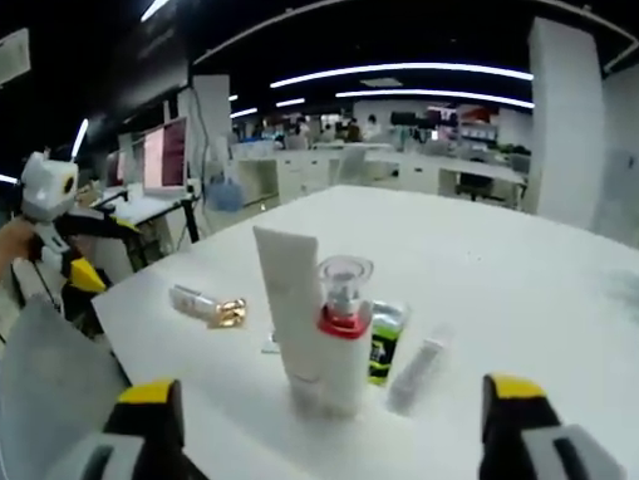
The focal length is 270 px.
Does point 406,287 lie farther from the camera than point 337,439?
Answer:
yes
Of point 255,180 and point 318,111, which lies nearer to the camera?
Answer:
point 255,180
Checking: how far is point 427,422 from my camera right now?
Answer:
20.2 centimeters
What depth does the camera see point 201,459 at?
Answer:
17.2 centimeters
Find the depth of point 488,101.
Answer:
375.9 centimeters
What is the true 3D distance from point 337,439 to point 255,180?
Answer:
399.8 centimeters
